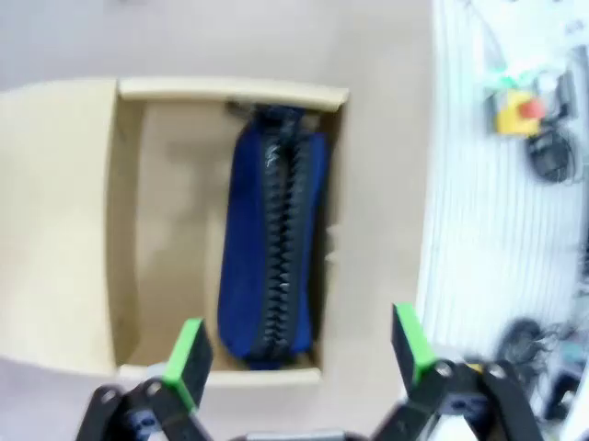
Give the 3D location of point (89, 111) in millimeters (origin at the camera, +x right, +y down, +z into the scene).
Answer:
(-163, -90, 220)

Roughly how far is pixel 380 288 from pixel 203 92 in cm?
28.0

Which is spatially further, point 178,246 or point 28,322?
point 178,246

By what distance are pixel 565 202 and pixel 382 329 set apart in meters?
0.592

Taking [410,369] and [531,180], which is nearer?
[410,369]

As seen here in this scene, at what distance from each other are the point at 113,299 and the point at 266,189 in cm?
16.1

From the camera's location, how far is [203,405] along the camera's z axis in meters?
0.342

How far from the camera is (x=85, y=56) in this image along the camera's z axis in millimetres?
285

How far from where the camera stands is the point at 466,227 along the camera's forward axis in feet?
1.777

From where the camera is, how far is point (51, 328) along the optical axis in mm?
225

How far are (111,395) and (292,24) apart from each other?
0.370 meters

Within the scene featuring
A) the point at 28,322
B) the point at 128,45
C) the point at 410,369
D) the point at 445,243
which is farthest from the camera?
the point at 445,243

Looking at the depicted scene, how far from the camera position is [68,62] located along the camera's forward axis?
282 mm

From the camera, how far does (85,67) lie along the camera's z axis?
0.941 feet

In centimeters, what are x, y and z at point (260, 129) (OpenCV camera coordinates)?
(-2.6, -7.4, 25.0)

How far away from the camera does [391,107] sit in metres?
0.356

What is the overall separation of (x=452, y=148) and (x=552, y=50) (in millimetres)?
280

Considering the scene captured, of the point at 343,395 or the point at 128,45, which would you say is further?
the point at 343,395

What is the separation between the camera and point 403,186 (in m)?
0.368

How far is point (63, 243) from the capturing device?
226 millimetres

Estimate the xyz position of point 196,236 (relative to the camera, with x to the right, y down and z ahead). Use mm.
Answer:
(-100, 12, 330)

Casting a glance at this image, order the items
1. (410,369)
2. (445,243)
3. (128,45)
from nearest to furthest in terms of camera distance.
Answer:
(410,369), (128,45), (445,243)

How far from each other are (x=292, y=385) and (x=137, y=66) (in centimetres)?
39.6
